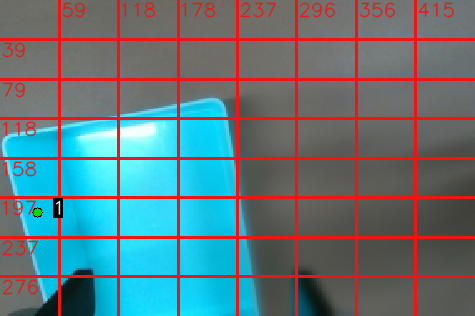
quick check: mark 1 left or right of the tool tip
Left.
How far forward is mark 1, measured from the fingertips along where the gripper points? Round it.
0.23 m.
